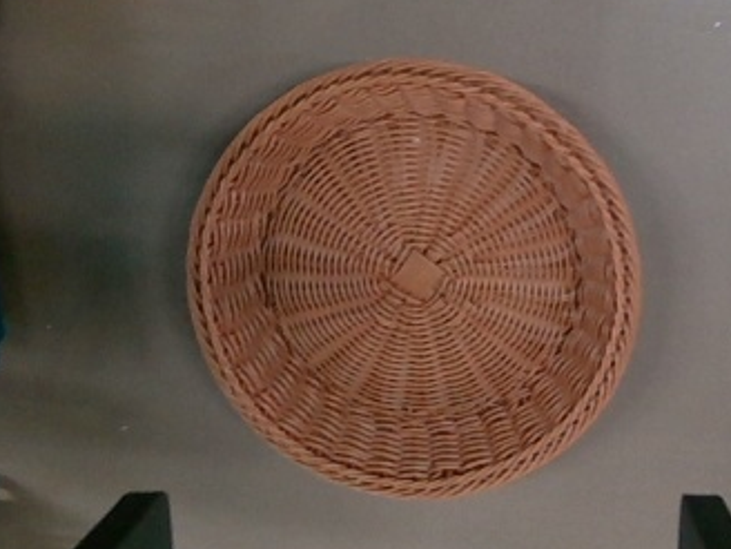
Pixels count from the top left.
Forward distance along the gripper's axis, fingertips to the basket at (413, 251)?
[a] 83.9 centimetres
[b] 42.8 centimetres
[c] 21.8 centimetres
b
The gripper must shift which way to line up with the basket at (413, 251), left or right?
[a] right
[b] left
b
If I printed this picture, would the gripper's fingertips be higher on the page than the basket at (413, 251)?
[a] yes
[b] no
b
